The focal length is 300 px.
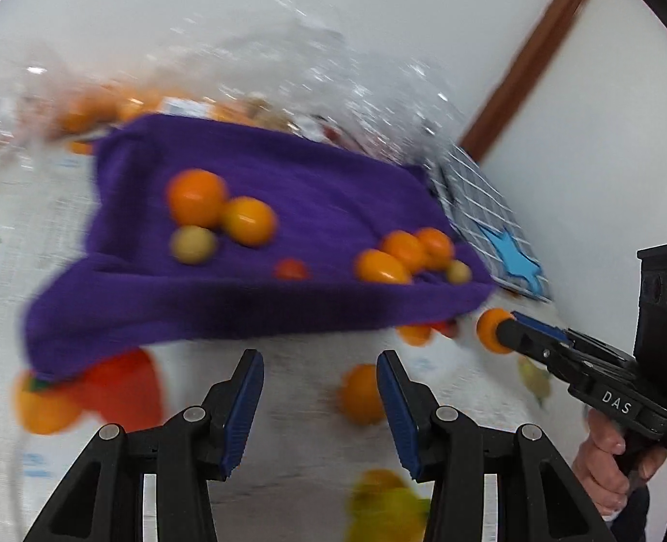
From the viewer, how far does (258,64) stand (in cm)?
31.2

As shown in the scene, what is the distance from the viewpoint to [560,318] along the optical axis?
0.412 metres

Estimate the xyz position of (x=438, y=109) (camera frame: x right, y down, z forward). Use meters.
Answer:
(0.152, -0.231, 0.363)

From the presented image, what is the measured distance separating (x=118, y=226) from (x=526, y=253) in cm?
56.0

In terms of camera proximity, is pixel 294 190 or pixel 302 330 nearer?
pixel 302 330

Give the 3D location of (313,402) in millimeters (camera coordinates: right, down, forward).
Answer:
(-10, 70, 148)

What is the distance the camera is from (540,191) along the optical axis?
0.544 metres

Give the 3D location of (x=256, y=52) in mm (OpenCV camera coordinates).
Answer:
(-97, -288, 304)

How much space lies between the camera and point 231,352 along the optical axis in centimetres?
14.6

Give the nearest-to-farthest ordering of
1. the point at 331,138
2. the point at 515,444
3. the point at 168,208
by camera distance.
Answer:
the point at 515,444 → the point at 168,208 → the point at 331,138

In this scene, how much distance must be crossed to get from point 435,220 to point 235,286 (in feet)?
0.889

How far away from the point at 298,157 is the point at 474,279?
225 mm

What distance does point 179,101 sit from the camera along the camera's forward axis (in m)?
0.260

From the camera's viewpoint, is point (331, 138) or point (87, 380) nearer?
point (87, 380)

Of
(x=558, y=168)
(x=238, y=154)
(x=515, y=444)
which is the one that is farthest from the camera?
(x=558, y=168)

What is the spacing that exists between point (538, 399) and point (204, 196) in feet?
1.136

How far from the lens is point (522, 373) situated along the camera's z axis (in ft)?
0.825

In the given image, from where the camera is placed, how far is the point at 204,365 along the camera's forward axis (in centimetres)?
13.5

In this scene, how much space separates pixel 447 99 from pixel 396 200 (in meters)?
0.179

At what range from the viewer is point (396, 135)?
396mm

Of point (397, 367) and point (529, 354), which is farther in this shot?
point (529, 354)

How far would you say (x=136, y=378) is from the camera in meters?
0.110

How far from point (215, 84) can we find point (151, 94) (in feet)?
0.265
